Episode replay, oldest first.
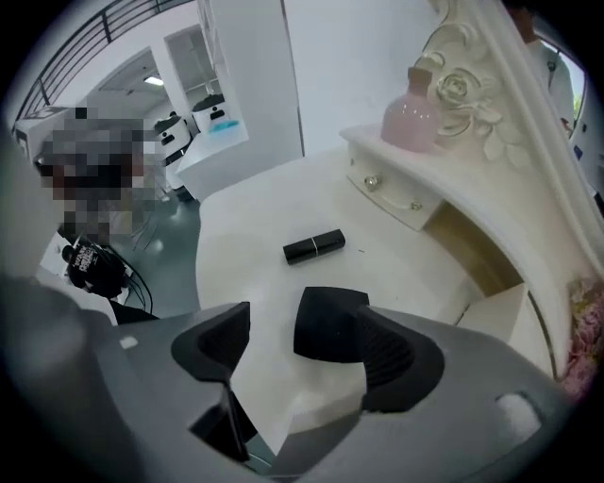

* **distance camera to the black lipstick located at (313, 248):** 16.6 centimeters.
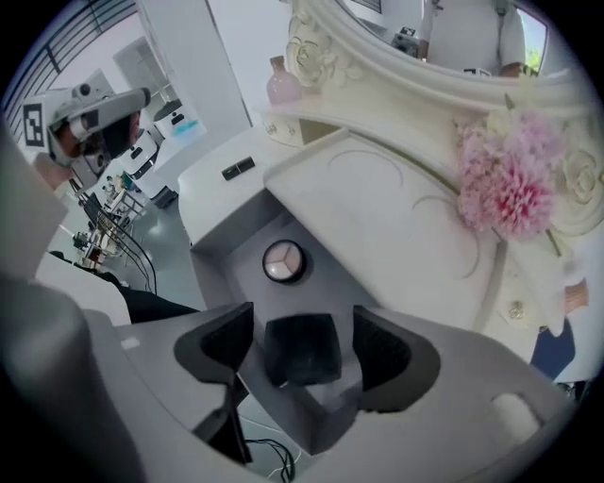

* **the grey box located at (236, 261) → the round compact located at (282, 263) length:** 7.5 centimeters.
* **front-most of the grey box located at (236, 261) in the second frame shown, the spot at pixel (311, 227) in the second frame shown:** The spot at pixel (311, 227) in the second frame shown.
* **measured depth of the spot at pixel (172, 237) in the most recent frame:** 144.7 centimeters.
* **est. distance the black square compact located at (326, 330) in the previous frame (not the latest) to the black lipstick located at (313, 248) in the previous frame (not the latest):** 8.9 centimeters.
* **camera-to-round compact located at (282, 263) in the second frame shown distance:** 15.7 centimeters.
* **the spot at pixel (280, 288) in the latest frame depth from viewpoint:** 16.0 centimeters.
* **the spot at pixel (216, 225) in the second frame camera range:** 14.7 centimeters.
